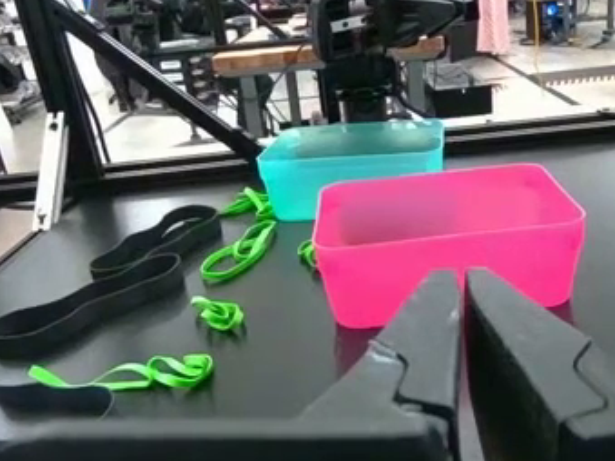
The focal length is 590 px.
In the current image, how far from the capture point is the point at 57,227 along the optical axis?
0.722 meters

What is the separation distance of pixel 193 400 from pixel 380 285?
0.140m

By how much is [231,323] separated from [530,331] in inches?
15.55

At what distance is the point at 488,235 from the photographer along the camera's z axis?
0.377 m

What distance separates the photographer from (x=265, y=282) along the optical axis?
1.723 ft

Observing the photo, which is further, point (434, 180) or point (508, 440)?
point (434, 180)

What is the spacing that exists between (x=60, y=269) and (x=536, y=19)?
12.703 ft

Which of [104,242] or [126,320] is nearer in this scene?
[126,320]

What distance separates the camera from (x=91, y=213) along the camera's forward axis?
75.1 cm

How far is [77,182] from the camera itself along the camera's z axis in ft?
2.707

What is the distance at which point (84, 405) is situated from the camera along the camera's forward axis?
15.97 inches

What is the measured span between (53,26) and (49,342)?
1.421ft

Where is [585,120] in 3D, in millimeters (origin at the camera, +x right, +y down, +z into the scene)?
(407, -161, 807)

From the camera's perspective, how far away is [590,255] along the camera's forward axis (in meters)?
0.470

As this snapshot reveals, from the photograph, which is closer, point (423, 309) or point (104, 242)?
point (423, 309)

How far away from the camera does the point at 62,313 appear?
0.520m

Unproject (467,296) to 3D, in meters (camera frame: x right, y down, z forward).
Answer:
(0.025, 0.010, 0.090)

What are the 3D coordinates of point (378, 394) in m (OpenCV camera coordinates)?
(0.008, 0.017, 0.063)

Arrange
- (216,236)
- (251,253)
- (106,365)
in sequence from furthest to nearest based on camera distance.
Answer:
(216,236) → (251,253) → (106,365)

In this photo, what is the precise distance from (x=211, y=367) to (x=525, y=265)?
0.223 metres

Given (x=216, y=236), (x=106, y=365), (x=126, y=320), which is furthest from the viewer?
(x=216, y=236)

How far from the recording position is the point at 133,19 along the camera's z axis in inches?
111.35

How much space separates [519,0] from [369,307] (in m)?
4.033
